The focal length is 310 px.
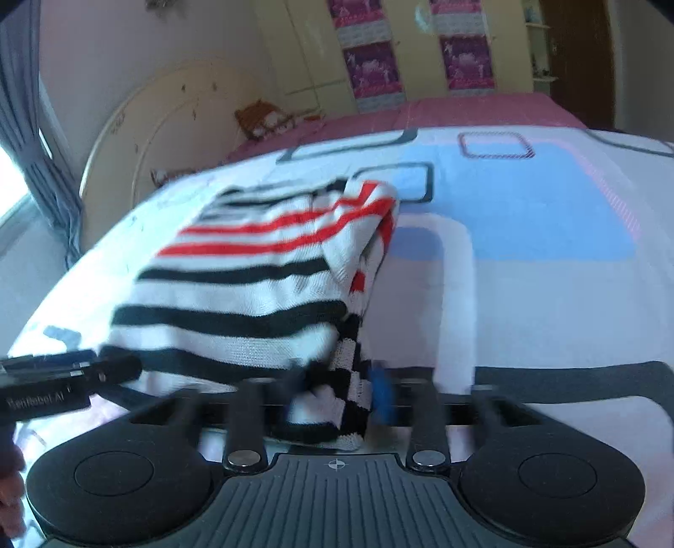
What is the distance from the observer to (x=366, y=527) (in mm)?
40

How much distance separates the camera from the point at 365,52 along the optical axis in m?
1.857

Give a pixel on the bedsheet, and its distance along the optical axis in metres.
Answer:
(526, 269), 0.192 metres

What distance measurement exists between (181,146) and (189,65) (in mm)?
503

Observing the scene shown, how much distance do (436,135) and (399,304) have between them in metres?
0.366

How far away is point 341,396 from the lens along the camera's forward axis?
12.4 centimetres

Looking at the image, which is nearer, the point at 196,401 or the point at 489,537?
the point at 489,537

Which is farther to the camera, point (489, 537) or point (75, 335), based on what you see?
point (75, 335)

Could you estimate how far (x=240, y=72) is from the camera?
1619 millimetres

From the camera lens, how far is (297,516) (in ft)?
0.139

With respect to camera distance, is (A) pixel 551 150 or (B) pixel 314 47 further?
(B) pixel 314 47

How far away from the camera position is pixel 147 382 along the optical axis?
0.147 metres

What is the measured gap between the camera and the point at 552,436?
55mm

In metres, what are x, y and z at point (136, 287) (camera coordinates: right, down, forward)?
(-0.158, -0.003, 0.213)

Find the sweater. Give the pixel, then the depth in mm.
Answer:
(270, 269), 183 mm

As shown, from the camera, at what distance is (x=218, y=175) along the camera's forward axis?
555 mm

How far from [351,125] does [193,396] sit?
71.03 inches

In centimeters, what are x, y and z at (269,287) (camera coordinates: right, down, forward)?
(-3.7, -0.2, 17.2)

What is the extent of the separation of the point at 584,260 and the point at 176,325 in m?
0.283
